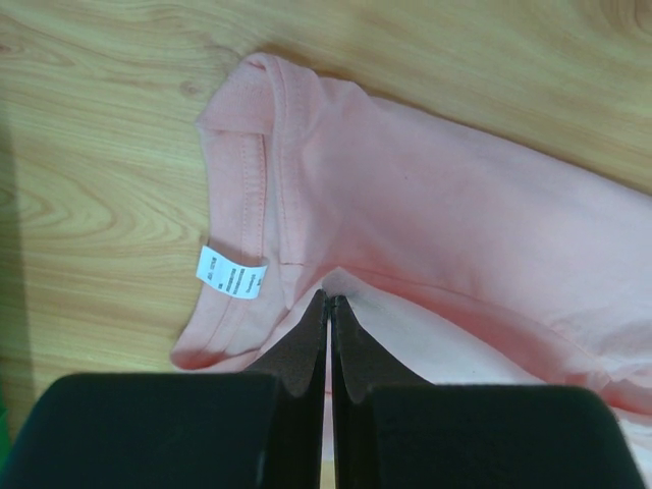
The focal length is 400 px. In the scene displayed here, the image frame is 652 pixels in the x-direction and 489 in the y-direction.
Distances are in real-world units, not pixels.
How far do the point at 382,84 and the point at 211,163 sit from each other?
0.09m

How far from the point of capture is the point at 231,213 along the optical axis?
198 millimetres

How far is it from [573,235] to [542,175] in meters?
0.04

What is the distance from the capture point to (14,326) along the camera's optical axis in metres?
0.24

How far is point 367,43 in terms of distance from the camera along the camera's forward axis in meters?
0.16

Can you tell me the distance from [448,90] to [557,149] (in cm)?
6.1

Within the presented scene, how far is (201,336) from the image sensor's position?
24.2 cm

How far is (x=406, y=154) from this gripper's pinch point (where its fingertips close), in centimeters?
7.9

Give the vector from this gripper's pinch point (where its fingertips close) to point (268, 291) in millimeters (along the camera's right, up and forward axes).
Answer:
(-35, -5, 76)

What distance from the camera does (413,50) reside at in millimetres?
162

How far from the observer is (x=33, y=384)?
0.879 feet

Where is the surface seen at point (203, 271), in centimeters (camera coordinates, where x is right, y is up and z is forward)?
(-6.9, -1.3, 21.1)

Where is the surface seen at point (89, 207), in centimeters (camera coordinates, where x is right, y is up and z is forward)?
(-12.3, 2.0, 19.8)

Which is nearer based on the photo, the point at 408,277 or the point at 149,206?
the point at 149,206

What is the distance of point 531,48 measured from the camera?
0.16 meters

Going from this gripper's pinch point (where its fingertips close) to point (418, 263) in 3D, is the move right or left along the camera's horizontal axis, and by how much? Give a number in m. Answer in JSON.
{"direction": "right", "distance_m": 0.047}

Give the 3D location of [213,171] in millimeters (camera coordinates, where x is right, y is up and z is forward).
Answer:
(-56, 36, 186)

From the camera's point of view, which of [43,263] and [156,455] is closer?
[156,455]

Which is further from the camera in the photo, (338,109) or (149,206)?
(149,206)

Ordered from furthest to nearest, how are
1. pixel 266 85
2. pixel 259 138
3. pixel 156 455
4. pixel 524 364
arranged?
pixel 524 364, pixel 259 138, pixel 266 85, pixel 156 455

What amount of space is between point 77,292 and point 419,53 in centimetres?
22.0

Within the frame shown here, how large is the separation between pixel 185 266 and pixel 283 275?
5.4cm

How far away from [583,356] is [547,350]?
2.3 centimetres

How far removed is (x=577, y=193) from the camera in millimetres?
191

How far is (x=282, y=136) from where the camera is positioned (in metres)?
0.17

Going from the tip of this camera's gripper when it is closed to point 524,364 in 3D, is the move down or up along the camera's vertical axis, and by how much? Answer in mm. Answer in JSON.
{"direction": "down", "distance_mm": 53}

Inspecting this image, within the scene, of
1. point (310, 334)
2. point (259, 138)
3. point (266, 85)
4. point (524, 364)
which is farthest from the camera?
point (524, 364)
